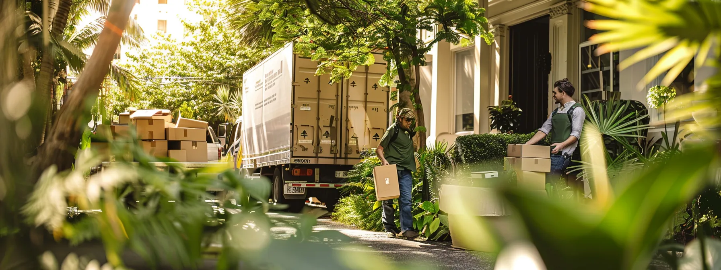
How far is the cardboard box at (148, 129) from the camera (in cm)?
734.0
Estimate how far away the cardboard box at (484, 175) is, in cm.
567.6
